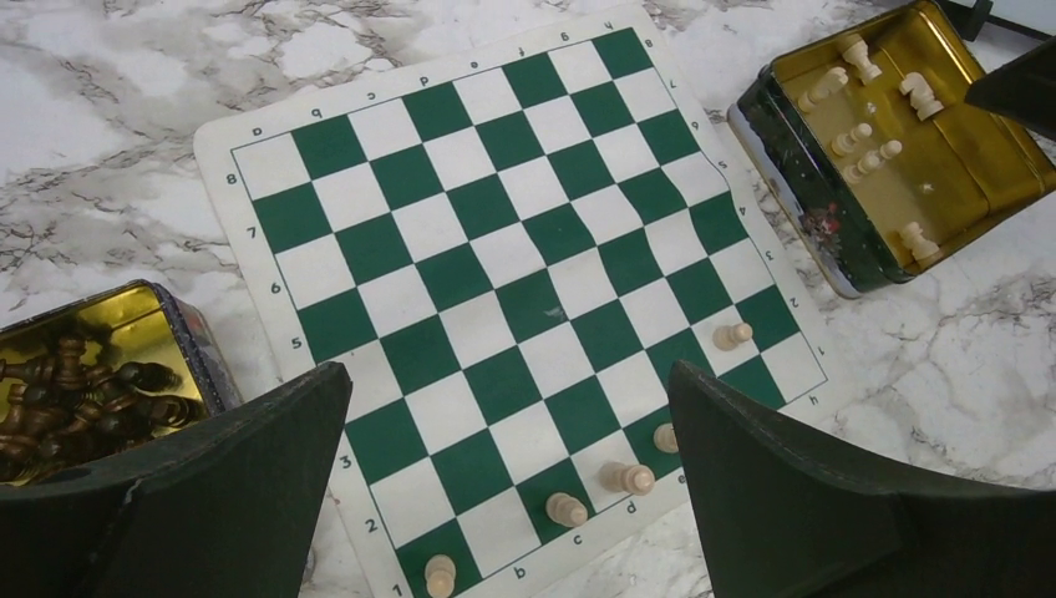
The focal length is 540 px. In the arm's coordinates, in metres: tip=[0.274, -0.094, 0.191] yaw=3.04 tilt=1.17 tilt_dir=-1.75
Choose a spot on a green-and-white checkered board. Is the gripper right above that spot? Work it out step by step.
Green-and-white checkered board: at (503, 242)
Going straight down, the gripper lands at: (466, 424)
Error right in the picture ≈ 0.021 m
Error up in the picture ≈ 0.114 m
Picture right, in the arm's axes = (cos(yaw), sin(yaw)) = (cos(3.04), sin(3.04)) = (-0.995, 0.101)
Picture up, in the arm's axes = (-sin(yaw), cos(yaw)) = (-0.101, -0.995)
Move = error right × picture right + error up × picture up = 0.021 × (-0.995, 0.101) + 0.114 × (-0.101, -0.995) = (-0.032, -0.111) m
Goal = tip + move = (0.274, -0.094) + (-0.032, -0.111) = (0.242, -0.205) m
Length of the move = √((-0.032)² + (-0.111)²) = 0.116 m
Lined up (within 0.02 m)? 0.116 ≥ 0.02, so no
